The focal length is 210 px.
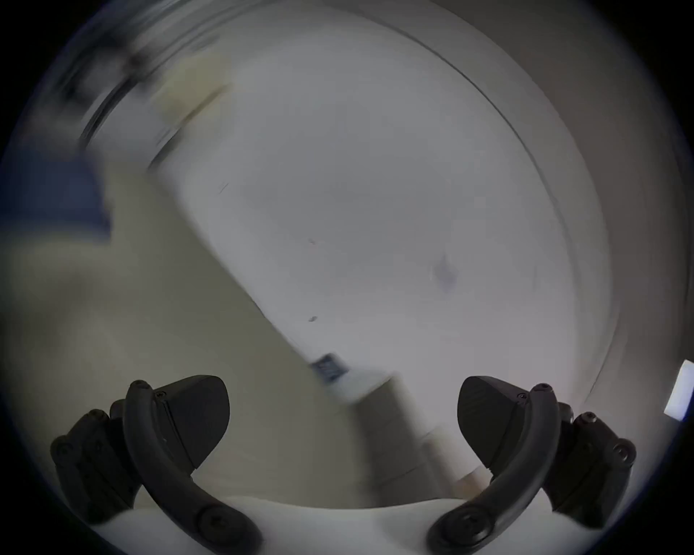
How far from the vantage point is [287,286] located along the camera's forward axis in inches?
43.86

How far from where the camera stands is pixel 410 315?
1249 millimetres

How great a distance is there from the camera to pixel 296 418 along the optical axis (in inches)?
24.81

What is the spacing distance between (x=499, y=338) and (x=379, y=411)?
3.820 feet

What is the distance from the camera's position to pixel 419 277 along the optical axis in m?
1.23

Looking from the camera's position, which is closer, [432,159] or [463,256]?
[432,159]

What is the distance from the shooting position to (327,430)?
0.72 metres

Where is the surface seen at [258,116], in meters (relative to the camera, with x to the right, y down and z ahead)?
(-0.570, -1.041, 0.975)

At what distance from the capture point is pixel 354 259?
45.73 inches

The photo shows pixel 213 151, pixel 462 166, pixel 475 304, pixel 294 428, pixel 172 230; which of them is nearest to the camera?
pixel 294 428

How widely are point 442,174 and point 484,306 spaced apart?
3.266ft

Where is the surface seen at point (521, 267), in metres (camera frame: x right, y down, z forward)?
(1.359, -0.078, 1.229)

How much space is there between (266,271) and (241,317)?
0.34 meters

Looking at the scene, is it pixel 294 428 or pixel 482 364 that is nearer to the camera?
pixel 294 428

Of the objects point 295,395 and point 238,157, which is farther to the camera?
point 238,157

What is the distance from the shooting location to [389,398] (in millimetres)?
961

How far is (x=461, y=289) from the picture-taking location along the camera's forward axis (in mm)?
1280

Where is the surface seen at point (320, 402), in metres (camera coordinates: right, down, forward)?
(-0.131, 0.607, 0.877)

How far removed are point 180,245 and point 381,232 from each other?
1.04m

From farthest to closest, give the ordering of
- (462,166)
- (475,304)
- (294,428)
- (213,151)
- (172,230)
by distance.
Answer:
1. (475,304)
2. (462,166)
3. (213,151)
4. (172,230)
5. (294,428)

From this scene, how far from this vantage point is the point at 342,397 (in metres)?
1.16

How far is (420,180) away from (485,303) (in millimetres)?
998

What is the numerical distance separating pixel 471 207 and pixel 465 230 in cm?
16.4
